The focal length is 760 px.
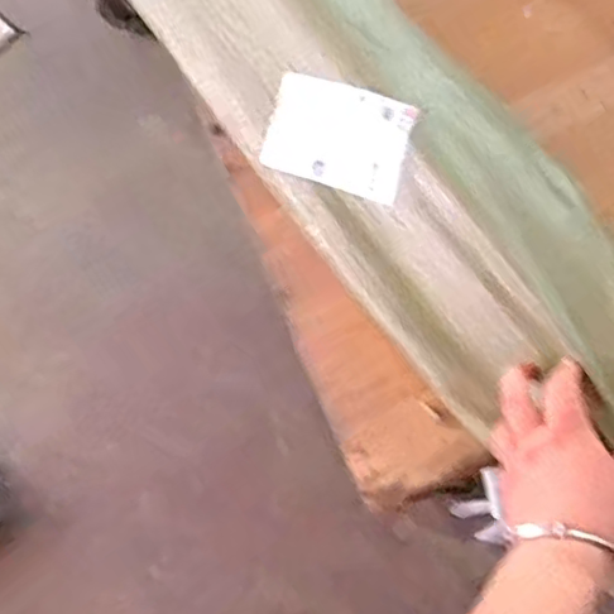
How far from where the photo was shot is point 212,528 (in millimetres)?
1340

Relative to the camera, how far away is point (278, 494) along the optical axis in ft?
4.314

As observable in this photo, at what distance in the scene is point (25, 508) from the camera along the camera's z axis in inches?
56.29

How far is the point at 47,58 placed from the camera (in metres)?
1.845

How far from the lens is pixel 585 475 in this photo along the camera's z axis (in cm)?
41.7

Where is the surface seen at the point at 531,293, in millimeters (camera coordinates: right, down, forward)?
(149, -9, 487)

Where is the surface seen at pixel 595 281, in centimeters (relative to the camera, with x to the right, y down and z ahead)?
(19.0, -1.7, 47.7)

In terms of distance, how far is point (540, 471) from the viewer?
1.408 ft

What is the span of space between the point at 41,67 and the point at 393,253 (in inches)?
58.94

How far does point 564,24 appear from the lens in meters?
0.678

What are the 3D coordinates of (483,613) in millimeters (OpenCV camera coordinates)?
(89, 152, 370)

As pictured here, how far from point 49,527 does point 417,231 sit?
111.3 centimetres

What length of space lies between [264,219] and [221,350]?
0.760 m

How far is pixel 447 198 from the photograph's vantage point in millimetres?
524

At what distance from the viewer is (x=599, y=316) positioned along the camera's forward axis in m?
0.464
